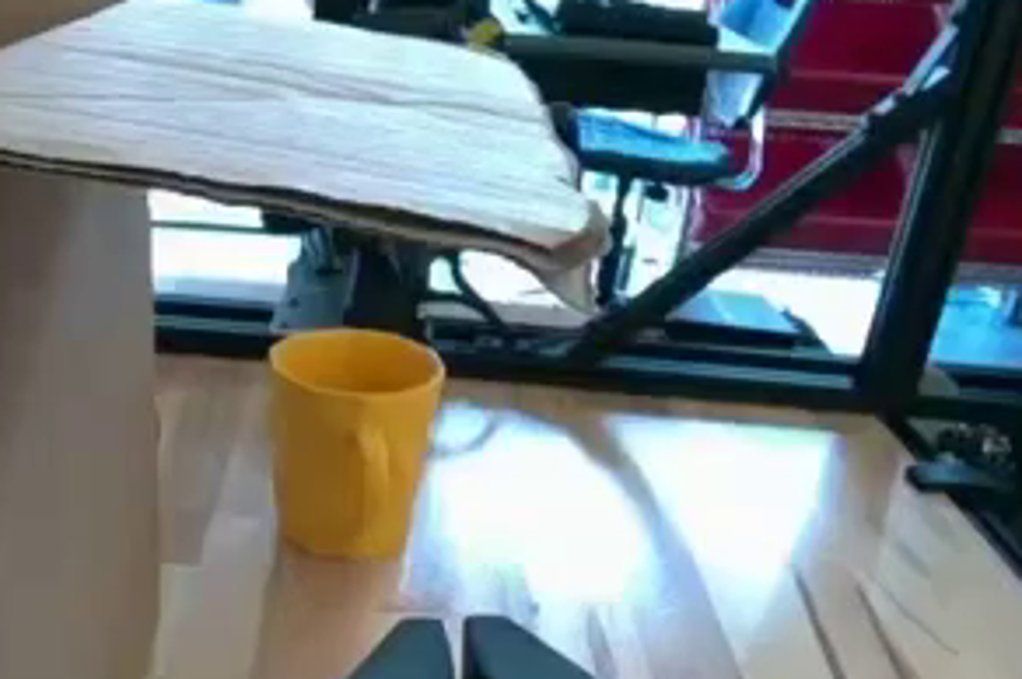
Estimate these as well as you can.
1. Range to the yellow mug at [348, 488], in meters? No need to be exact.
Roughly 0.55 m
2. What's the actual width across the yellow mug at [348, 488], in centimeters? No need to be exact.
Roughly 7 cm
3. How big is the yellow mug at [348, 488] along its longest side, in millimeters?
Roughly 114 mm
